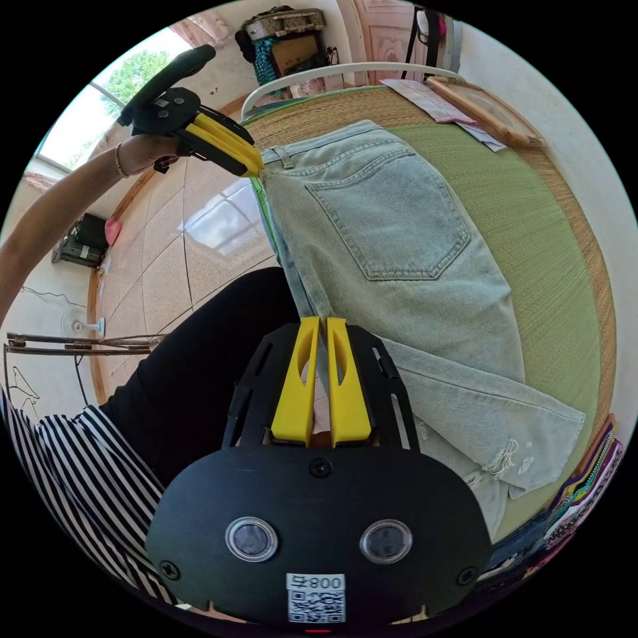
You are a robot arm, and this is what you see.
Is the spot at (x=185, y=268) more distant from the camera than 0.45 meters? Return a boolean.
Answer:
true
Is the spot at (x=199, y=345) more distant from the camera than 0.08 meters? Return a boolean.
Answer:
true
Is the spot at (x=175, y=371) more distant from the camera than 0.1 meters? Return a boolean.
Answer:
true
